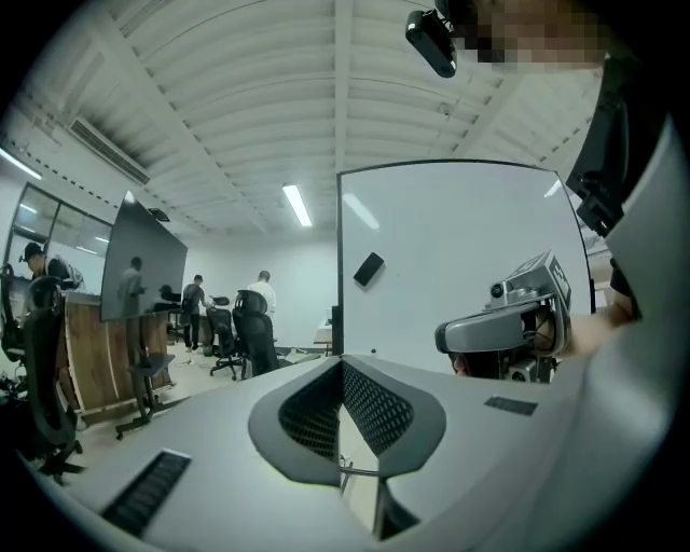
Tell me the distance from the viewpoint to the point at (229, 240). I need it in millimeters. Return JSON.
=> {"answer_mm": 3606}
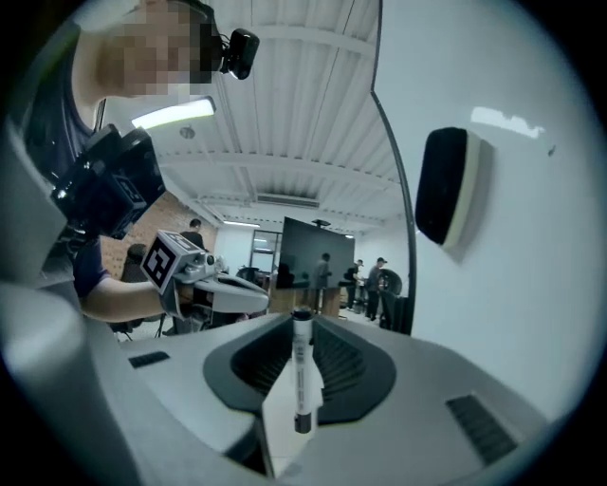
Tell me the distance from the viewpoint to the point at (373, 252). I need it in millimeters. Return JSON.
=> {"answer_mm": 4505}
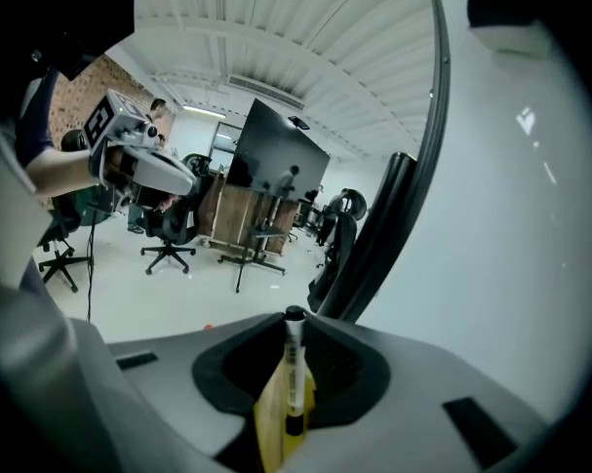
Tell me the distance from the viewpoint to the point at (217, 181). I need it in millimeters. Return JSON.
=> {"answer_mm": 1691}
